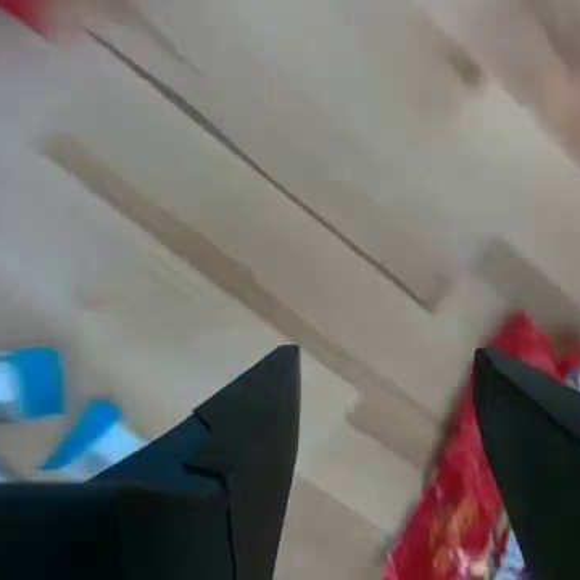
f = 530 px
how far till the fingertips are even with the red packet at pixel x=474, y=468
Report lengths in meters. The forward offset of the red packet at pixel x=474, y=468 from the gripper's fingertips along the tool axis is 0.085 m.
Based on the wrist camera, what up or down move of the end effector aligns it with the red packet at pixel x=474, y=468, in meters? The up/down offset of the red packet at pixel x=474, y=468 from the tool axis, in the gripper frame, is 0.094 m down.
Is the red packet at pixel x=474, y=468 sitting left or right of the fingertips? The red packet at pixel x=474, y=468 lies to the gripper's right.
